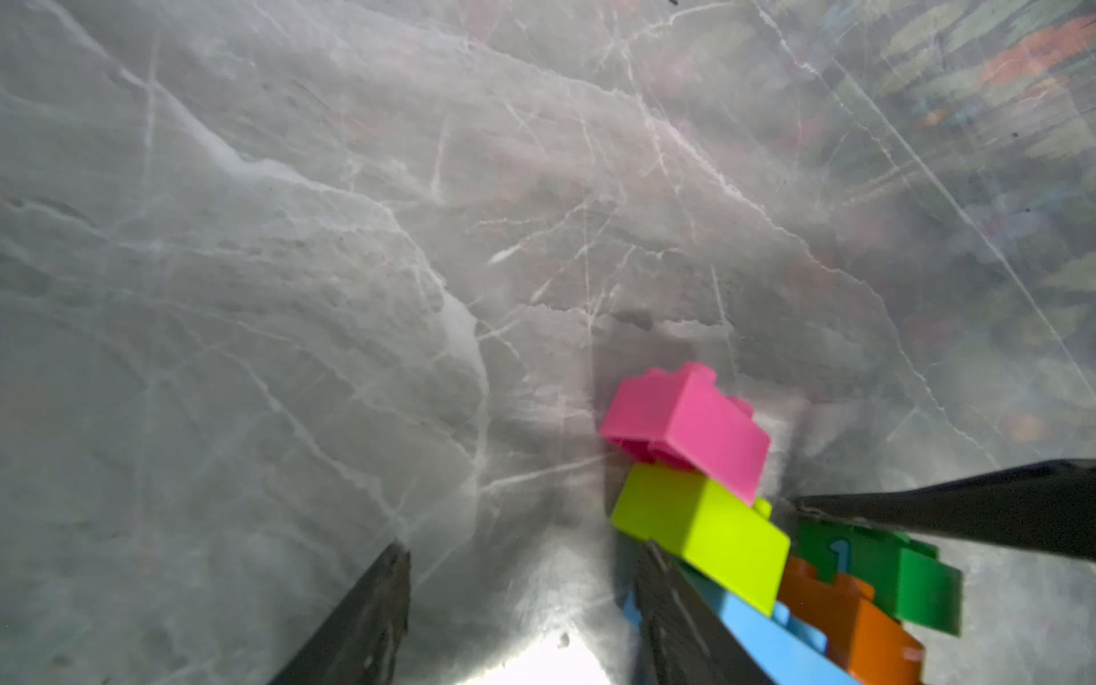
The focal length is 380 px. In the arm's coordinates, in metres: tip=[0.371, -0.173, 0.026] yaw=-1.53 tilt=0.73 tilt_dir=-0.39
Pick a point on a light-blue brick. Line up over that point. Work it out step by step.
Light-blue brick: pixel (765, 641)
Where the gripper would land: (515, 546)
Error right in the picture ~ 0.026 m
Error up in the picture ~ -0.001 m
Picture right, in the arm's axes = (cos(yaw), sin(yaw)) = (cos(-1.53), sin(-1.53)) = (0.041, -0.999)
Picture up, in the arm's axes = (-sin(yaw), cos(yaw)) = (0.999, 0.041)
Move = error right * picture right + error up * picture up = 0.026 * (0.041, -0.999) + (-0.001) * (0.999, 0.041) = (0.000, -0.026) m
New position = tip + move = (0.371, -0.173) + (0.000, -0.026) = (0.371, -0.199) m
Length of the move = sqrt(0.000**2 + (-0.026)**2) = 0.026 m
Lined up already (within 0.02 m)? 0.026 >= 0.02, so no
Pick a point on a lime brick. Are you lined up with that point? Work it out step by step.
Lime brick: pixel (705, 527)
Where the gripper would land: (515, 546)
Error right in the picture ~ 0.036 m
Error up in the picture ~ 0.010 m
Picture right, in the arm's axes = (cos(yaw), sin(yaw)) = (cos(-1.53), sin(-1.53)) = (0.041, -0.999)
Picture up, in the arm's axes = (-sin(yaw), cos(yaw)) = (0.999, 0.041)
Move = error right * picture right + error up * picture up = 0.036 * (0.041, -0.999) + 0.010 * (0.999, 0.041) = (0.011, -0.036) m
New position = tip + move = (0.371, -0.173) + (0.011, -0.036) = (0.382, -0.209) m
Length of the move = sqrt(0.011**2 + (-0.036)**2) = 0.038 m
Lined up (within 0.02 m)? 0.038 >= 0.02, so no
